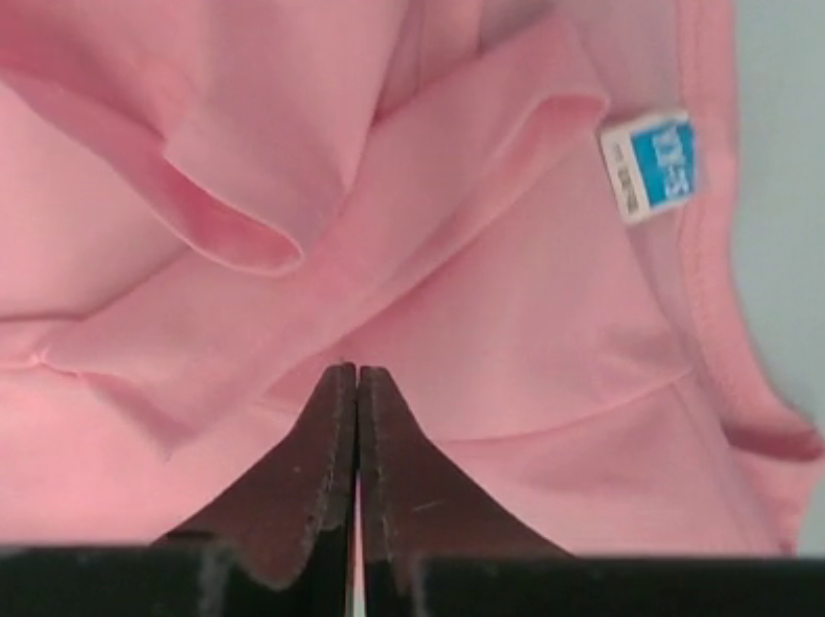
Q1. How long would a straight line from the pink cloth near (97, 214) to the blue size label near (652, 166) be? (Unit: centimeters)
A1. 15.4 cm

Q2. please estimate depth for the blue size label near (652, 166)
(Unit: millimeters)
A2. 204 mm

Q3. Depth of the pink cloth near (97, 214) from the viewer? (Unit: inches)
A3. 9.2 in

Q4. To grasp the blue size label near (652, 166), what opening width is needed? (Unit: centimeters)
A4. 2.1 cm

